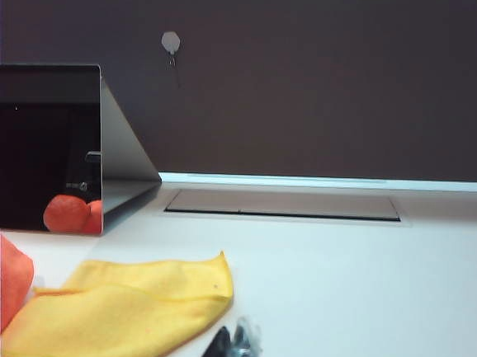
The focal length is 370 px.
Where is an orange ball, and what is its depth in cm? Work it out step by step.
Pixel: (67, 213)
Edges: (44, 213), (89, 213)
Size in the image = 89 - 44 = 45 px
Real size: about 6.7 cm
Distance = focal length * real size / size in the image = 370 * 6.7 / 45 = 55.1 cm
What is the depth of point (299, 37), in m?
0.609
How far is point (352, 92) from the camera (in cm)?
63.5
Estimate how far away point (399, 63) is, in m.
0.612
